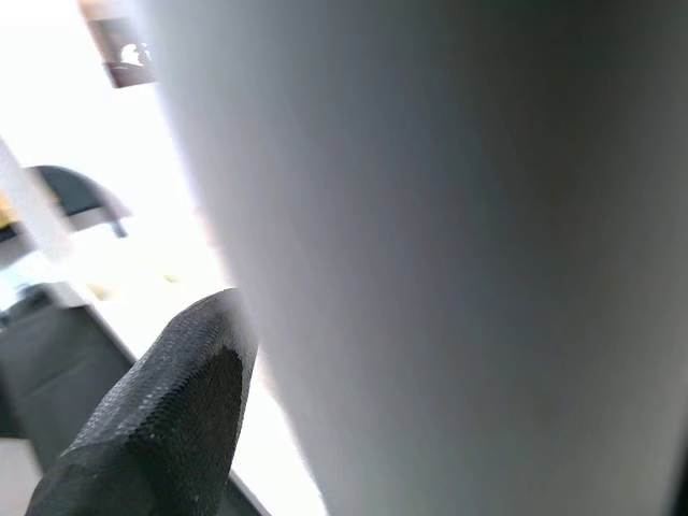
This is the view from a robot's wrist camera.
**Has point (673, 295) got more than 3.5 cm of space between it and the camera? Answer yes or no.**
yes

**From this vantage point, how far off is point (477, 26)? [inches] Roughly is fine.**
2 in

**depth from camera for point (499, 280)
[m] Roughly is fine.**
0.06 m

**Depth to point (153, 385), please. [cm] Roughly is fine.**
6 cm

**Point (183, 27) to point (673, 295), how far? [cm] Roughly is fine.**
8 cm

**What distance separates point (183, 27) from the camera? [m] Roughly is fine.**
0.06 m

